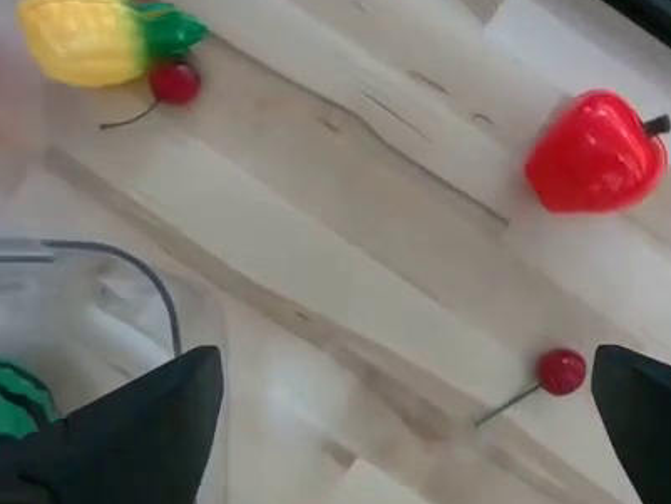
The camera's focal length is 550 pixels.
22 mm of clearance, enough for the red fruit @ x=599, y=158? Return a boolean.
false
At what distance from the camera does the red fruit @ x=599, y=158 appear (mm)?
~242 mm
